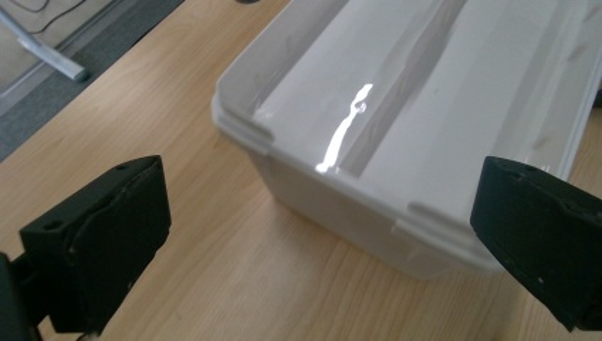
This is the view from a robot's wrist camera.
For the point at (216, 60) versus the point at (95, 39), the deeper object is the point at (95, 39).
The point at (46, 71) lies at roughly 137 cm from the camera.
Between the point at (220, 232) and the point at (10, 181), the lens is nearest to the point at (220, 232).
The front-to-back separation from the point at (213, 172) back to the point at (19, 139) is 88 cm.
